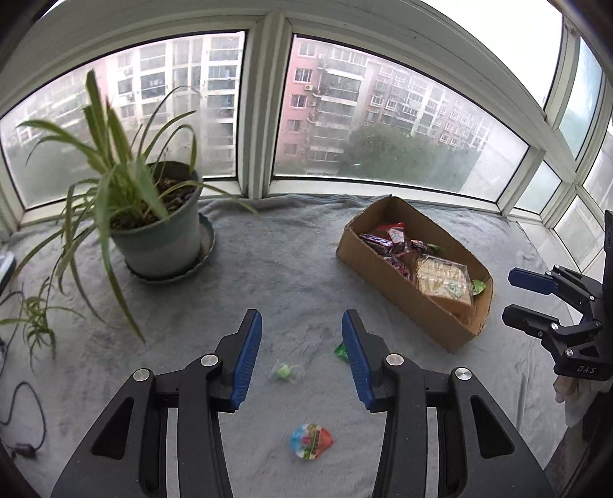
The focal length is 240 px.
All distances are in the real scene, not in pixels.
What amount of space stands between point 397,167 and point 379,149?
0.249 ft

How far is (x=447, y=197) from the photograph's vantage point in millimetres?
568

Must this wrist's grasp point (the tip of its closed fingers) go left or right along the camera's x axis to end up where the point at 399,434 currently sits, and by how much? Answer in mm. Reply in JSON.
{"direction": "right", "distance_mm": 25}

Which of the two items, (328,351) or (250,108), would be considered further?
(250,108)

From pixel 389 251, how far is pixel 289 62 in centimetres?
33.7

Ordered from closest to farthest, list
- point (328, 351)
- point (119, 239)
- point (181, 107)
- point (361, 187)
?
point (119, 239), point (328, 351), point (181, 107), point (361, 187)

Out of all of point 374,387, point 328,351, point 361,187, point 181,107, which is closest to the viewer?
point 374,387

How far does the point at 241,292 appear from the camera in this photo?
30.2 centimetres

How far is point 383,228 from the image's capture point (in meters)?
0.402

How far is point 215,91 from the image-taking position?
11.49 inches

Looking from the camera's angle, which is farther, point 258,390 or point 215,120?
point 215,120

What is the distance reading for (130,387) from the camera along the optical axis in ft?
0.178

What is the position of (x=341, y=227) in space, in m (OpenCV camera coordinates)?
(0.070, -0.049, 0.419)

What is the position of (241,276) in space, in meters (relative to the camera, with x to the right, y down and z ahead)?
(-0.084, 0.029, 0.319)

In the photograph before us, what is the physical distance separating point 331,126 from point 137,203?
0.348 metres

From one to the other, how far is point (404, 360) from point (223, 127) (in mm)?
412

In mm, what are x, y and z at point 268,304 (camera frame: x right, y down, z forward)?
(-43, 65, 298)

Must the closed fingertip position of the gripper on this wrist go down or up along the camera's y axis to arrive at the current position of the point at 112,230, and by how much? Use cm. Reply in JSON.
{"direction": "up", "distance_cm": 6.0}

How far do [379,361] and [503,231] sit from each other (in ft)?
2.720

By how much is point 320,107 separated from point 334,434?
0.479 m

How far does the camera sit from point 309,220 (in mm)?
412

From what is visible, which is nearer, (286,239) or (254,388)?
(254,388)

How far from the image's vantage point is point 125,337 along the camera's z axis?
224 mm

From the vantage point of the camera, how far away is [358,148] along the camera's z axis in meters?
0.436

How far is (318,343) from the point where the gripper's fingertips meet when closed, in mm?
163

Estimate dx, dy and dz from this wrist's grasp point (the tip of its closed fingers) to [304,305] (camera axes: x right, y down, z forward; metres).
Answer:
(0.003, 0.032, 0.175)

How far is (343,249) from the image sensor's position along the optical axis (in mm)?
347
